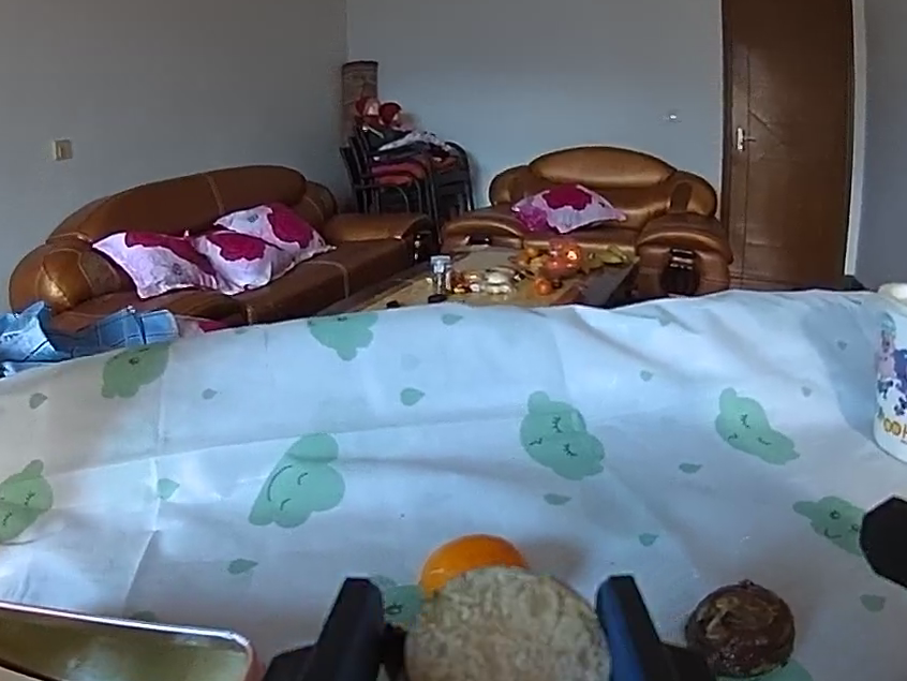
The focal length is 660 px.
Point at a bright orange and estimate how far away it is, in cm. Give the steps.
Pixel: (479, 549)
Endpoints: (421, 570), (514, 546)
Size in pixels = √((514 - 421)² + (570 - 546)²) = 96 px
True size ≈ 3.6 cm
Depth = focal length × true size / size in pixels = 660 × 3.6 / 96 = 24.8 cm
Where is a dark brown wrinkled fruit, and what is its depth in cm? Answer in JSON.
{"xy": [741, 632], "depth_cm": 20.5}
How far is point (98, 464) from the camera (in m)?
0.324
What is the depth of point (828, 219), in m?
3.738
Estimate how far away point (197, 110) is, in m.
2.919
